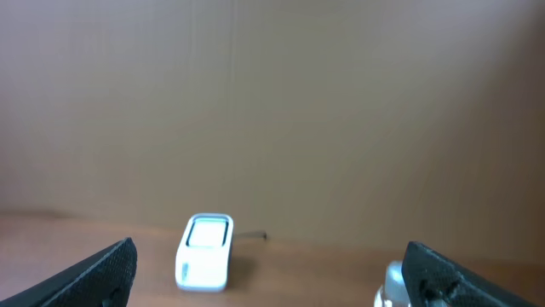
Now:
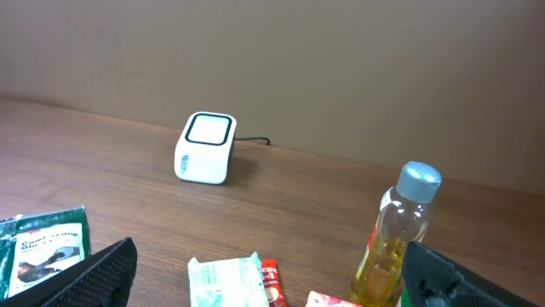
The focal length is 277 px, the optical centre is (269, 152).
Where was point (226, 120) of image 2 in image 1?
[223, 221]
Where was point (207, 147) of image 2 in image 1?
[206, 251]
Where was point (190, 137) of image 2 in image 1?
[190, 242]
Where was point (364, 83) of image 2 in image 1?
[346, 173]
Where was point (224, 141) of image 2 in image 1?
[223, 244]
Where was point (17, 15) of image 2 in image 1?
[33, 141]
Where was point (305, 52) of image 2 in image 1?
[290, 151]
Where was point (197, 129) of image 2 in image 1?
[196, 232]
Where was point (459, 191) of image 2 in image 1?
hidden
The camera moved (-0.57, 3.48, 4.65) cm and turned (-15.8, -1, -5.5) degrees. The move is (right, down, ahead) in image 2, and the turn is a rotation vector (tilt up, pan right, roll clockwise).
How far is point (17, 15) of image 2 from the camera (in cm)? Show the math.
In image 1: (33, 141)
Lens distortion: small
Without the rotation = (33, 141) rotated by (15.8, 1, 5.5) degrees = (33, 38)
Shift in y = 38 - 15 = 23 px
Pixels from centre = 38 - 152 = -114 px
Depth = (focal length * move down - pixels from centre * move ahead) / shift = (277 * 3.48 - (-114) * 4.65) / 23 = (963.96 - (-530.1)) / 23 = 1494.06 / 23 = 65.0 cm
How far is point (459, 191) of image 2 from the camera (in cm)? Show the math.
In image 1: hidden, so can't triangulate
Depth by eye ≈ 55.1 cm
